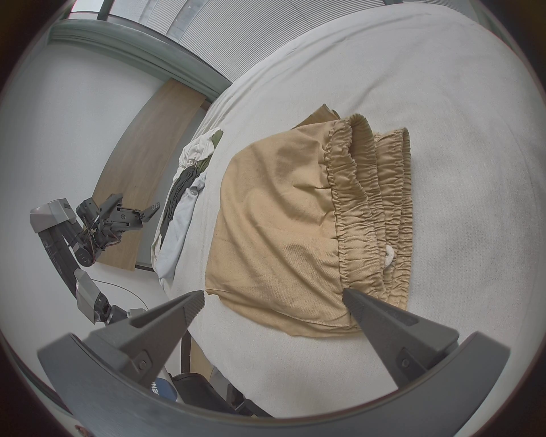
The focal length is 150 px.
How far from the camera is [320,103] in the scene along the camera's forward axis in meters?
0.197

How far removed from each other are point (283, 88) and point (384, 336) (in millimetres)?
457

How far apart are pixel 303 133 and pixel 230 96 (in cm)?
82.2

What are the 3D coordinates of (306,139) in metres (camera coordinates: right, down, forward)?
(0.036, -0.082, 0.140)

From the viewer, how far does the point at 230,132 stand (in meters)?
0.425

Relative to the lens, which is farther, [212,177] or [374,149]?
[212,177]

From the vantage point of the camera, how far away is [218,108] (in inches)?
28.42

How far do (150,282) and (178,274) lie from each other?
2.495 feet

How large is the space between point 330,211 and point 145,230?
1.088m

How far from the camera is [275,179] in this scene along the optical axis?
0.525ft

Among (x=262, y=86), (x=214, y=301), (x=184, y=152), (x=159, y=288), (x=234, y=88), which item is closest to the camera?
(x=214, y=301)

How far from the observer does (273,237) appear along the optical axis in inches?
5.24

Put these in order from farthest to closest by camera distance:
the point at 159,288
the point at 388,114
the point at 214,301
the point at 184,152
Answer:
the point at 159,288 → the point at 184,152 → the point at 214,301 → the point at 388,114

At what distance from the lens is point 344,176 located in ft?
0.349

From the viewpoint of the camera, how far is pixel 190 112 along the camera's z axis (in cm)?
95.6

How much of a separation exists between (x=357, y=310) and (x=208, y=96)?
1624 millimetres

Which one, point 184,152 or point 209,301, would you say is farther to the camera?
point 184,152

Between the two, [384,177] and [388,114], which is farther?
[388,114]

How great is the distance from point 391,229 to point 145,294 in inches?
50.82

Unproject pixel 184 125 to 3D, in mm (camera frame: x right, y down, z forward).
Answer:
(-689, -741, 936)

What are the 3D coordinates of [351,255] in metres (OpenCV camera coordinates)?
(0.058, 0.027, 0.099)

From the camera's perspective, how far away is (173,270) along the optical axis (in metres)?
0.398

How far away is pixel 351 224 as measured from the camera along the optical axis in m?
0.107
